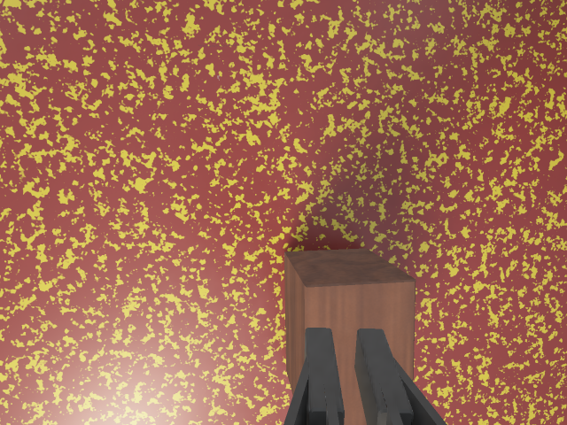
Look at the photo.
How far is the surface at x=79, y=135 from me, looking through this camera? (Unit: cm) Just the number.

18.7

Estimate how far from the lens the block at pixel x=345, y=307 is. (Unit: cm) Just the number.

15.1

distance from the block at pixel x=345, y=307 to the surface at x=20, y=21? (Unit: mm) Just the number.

182

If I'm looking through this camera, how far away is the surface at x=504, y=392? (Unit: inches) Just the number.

9.1

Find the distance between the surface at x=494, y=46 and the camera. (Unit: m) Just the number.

0.207

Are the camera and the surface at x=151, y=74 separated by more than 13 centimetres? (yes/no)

Yes

